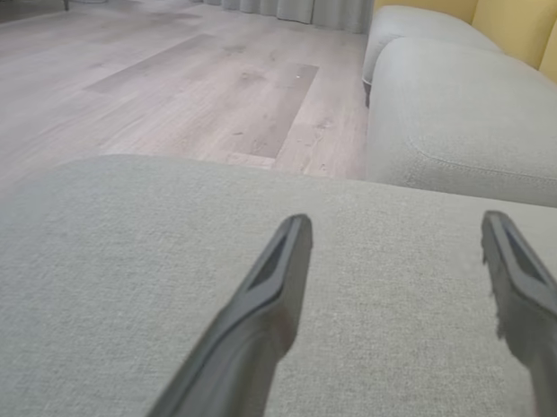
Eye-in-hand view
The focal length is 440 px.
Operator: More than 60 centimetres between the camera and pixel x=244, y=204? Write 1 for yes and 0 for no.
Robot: 0
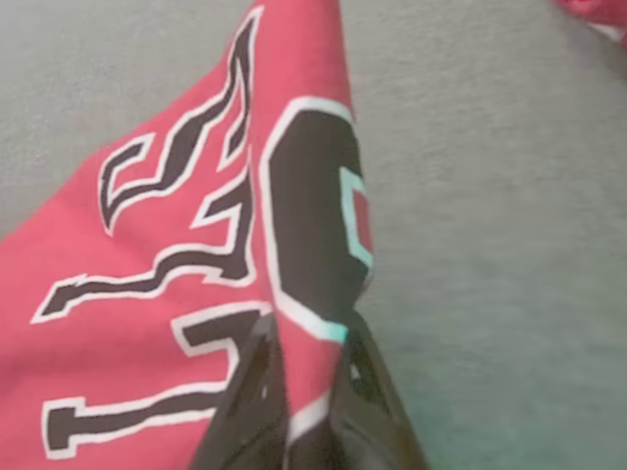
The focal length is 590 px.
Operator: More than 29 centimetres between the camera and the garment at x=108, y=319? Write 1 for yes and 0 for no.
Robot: 0
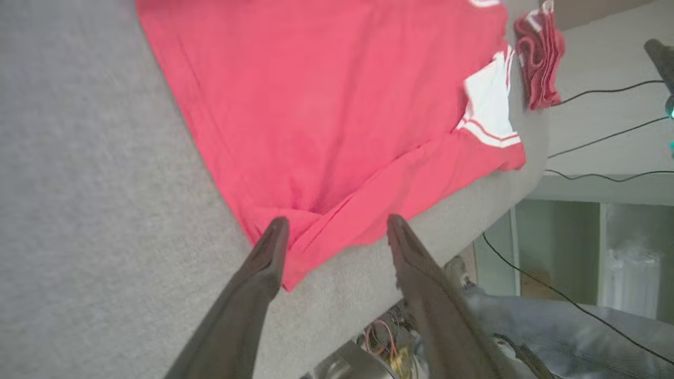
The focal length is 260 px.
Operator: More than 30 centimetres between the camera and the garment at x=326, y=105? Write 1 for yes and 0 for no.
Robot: 0
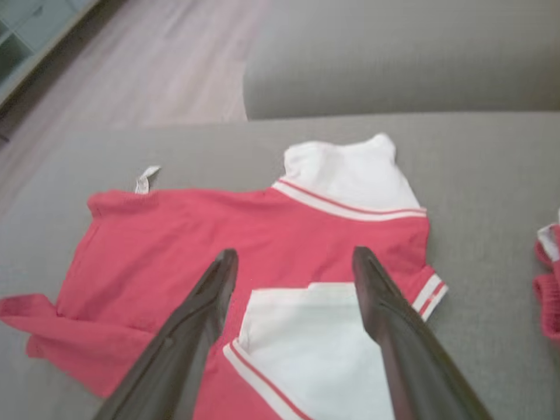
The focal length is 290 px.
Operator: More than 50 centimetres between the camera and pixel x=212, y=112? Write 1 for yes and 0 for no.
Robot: 1
